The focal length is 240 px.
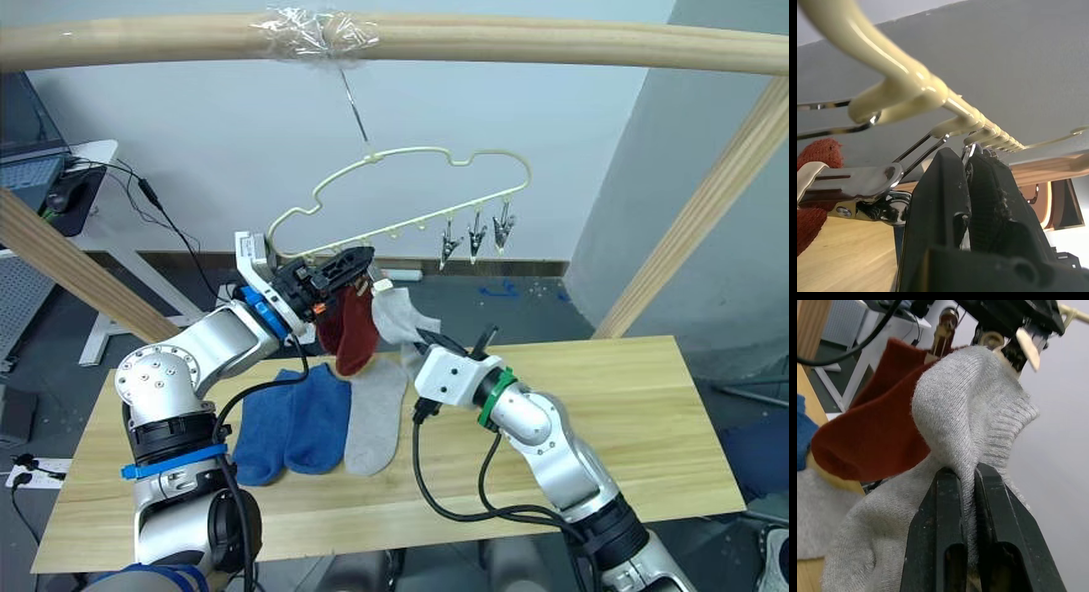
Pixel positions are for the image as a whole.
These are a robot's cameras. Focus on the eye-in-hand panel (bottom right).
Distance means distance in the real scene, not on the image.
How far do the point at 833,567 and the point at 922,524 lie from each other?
0.07 metres

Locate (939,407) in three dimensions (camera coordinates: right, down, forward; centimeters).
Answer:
(-0.1, -1.4, 8.6)

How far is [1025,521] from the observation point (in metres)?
0.07

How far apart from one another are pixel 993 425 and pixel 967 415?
0.079 feet

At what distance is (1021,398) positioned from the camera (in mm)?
125

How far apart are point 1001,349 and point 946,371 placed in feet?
0.22

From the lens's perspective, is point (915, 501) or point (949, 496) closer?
point (949, 496)

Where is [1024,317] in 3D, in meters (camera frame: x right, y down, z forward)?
(0.049, -0.077, 0.141)

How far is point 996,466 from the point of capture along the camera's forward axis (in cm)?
10.5

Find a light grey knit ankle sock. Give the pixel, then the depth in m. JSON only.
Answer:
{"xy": [973, 409], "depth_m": 0.110}

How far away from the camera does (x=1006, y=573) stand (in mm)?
63

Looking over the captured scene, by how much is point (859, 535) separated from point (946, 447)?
6.6 centimetres

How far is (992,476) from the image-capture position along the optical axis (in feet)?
0.26

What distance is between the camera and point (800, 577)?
0.651 feet

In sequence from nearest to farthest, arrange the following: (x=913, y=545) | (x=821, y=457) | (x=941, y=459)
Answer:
(x=913, y=545) < (x=941, y=459) < (x=821, y=457)

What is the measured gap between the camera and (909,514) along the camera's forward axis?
0.10 meters

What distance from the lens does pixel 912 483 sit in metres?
0.11

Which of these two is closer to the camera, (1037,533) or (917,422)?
(1037,533)
